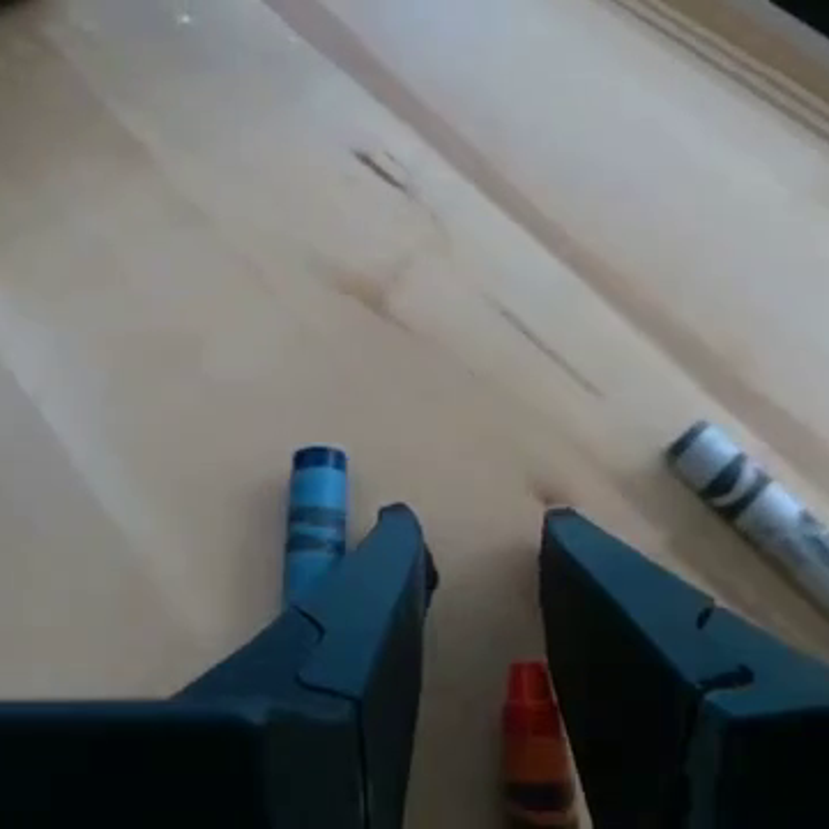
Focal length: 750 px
Question: Lateral offset, tool tip to the orange crayon near column 528, row 735 (mm)?
Answer: Right 3 millimeters

Question: What's the distance between the gripper's fingertips and the blue crayon near column 316, row 512 (mm)?
Answer: About 29 millimeters

Question: Say the depth of the orange crayon near column 528, row 735. (Unit: mm)
Answer: About 86 millimeters

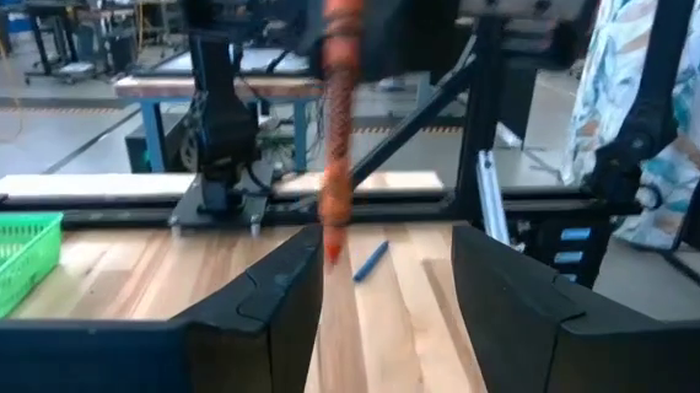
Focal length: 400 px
Question: Lateral offset, tool tip to the orange-red crayon near column 334, row 123 (mm)?
Answer: Left 17 millimeters

Question: What's the distance between the gripper's fingertips and the blue crayon near column 372, row 258 (mm)?
Answer: About 404 millimeters

Question: Say the depth of the orange-red crayon near column 334, row 123. (Unit: mm)
Answer: About 120 millimeters

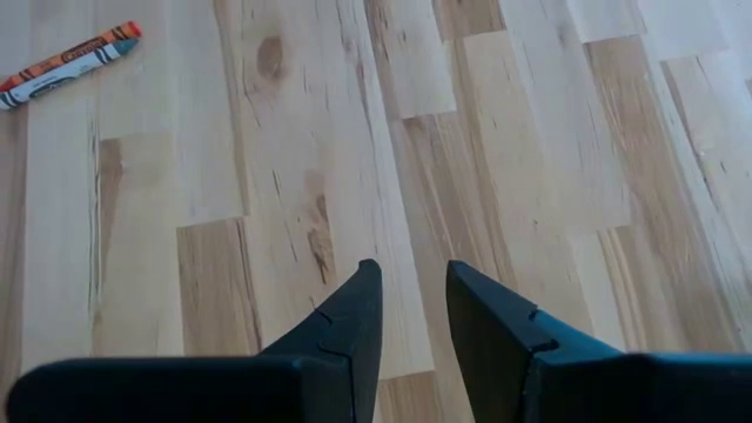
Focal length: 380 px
Question: Lateral offset, tool tip to the grey crayon near column 68, row 65 (mm)?
Answer: Left 209 millimeters

Question: Say the depth of the grey crayon near column 68, row 65. (Unit: mm)
Answer: About 237 millimeters

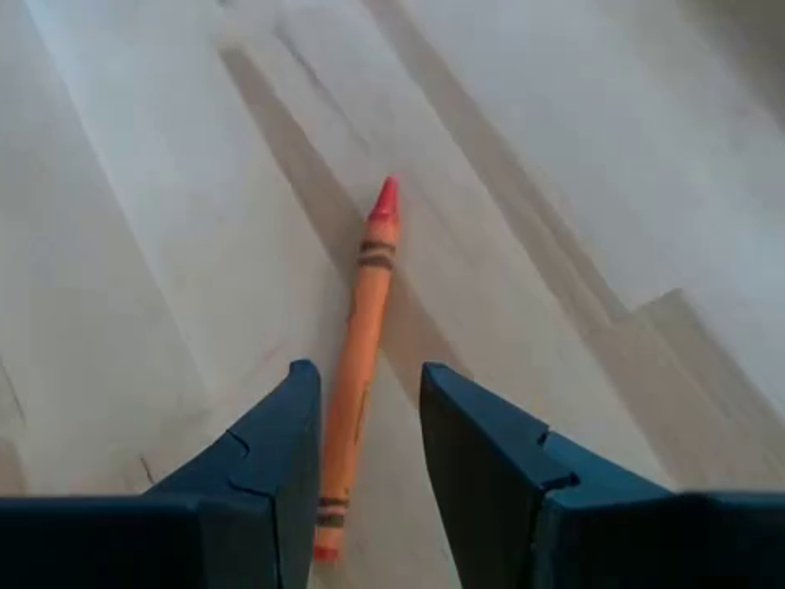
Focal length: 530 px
Question: Lateral offset, tool tip to the orange crayon near column 357, row 354 (mm)?
Answer: Left 3 millimeters

Question: Say the depth of the orange crayon near column 357, row 354. (Unit: mm)
Answer: About 130 millimeters

